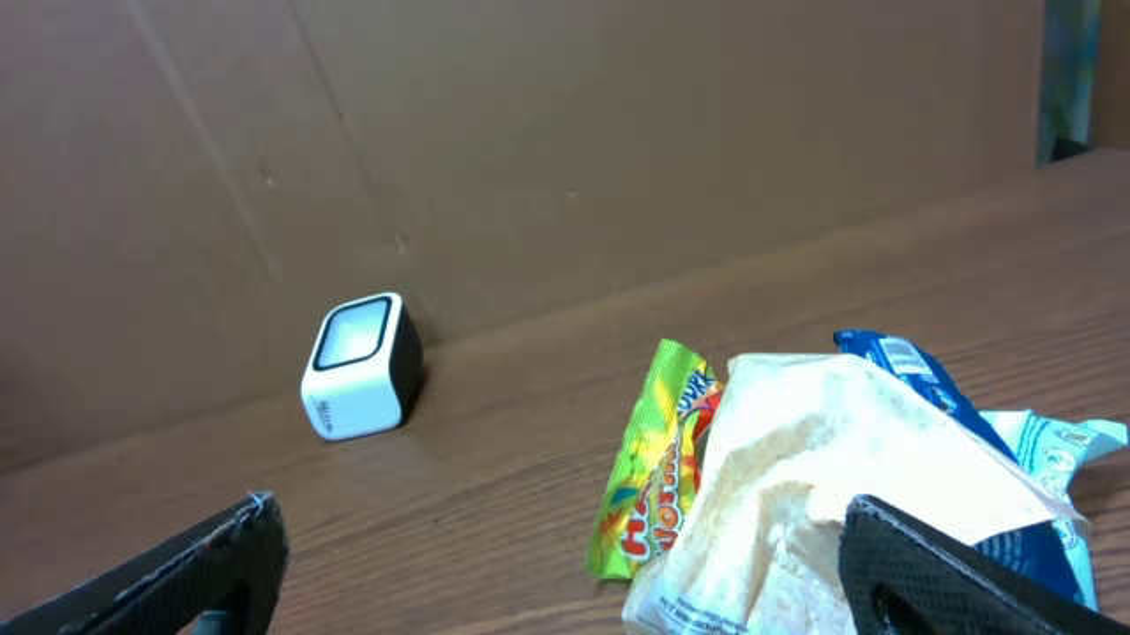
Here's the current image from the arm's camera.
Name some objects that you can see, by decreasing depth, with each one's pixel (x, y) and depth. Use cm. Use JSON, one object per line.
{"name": "white black cube device", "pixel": [362, 376], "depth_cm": 49.9}
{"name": "green yellow candy bag", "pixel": [654, 482], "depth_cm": 29.6}
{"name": "light blue wrapper", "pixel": [1049, 450], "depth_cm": 24.3}
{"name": "blue snack wrapper", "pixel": [1037, 552], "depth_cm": 18.6}

